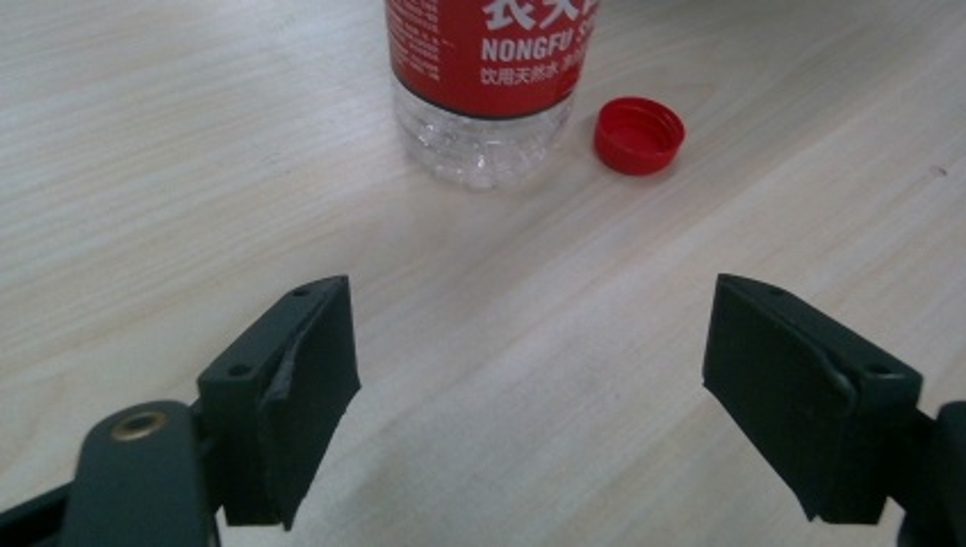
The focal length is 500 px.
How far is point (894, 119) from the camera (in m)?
0.214
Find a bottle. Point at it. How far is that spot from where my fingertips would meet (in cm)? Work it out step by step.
Where the fingertips would meet: at (528, 302), depth ~ 11.2 cm
Bottle: at (484, 53), depth ~ 13.0 cm
Forward = object depth - fingertip depth = 13.0 - 11.2 = 1.8 cm
Right of the fingertips ~ -1.0 cm
Down from the fingertips ~ -6.5 cm
Straight-line distance = sqrt(forward**2 + right**2 + down**2) = sqrt(1.8**2 + (-1.0)**2 + (-6.5)**2) = 6.8 cm
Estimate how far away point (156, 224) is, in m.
0.161
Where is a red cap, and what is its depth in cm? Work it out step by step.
Pixel: (639, 133)
Opposite edges: (598, 123), (676, 149)
Apparent size = sqrt((676 - 598)**2 + (149 - 123)**2) = 82 px
Real size ~ 3.1 cm
Distance from the camera = focal length * real size / apparent size = 500 * 3.1 / 82 = 18.9 cm
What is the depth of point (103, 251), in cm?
15.4
